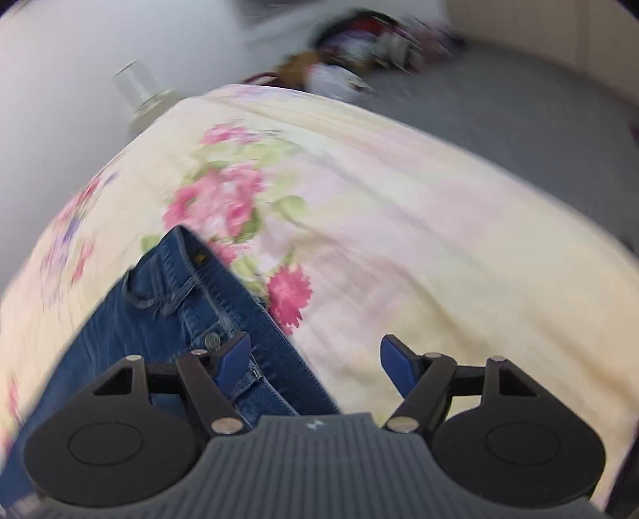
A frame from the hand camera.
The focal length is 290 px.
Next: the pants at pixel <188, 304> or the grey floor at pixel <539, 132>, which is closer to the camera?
The nearer one is the pants.
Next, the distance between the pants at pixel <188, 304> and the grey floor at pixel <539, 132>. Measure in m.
Approximately 1.790 meters.
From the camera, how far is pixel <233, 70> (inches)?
I'd say 71.5 inches.
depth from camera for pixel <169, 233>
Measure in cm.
Looks like 36.1 centimeters.
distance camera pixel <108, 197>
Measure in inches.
It's roughly 23.8 inches from the lens.
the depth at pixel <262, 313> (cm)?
Close to 27.6 centimeters.
